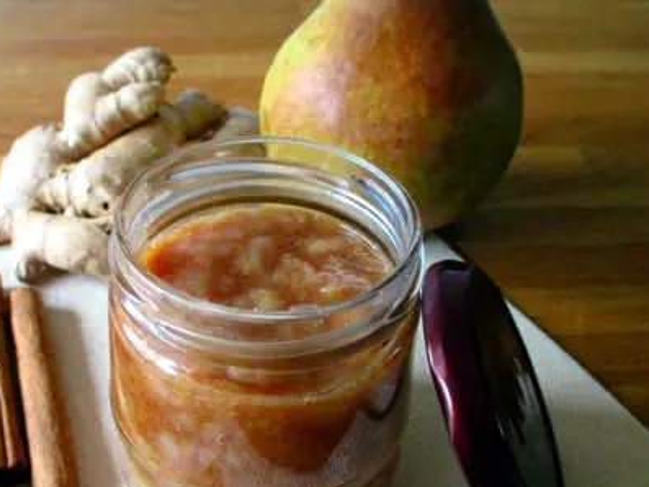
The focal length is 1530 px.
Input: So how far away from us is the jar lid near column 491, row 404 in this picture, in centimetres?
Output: roughly 32.7 centimetres
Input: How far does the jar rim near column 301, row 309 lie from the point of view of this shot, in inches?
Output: roughly 12.2 inches
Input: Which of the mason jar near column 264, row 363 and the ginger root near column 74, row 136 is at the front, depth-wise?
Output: the mason jar
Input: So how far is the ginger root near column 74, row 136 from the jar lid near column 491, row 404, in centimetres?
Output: roughly 17.7 centimetres
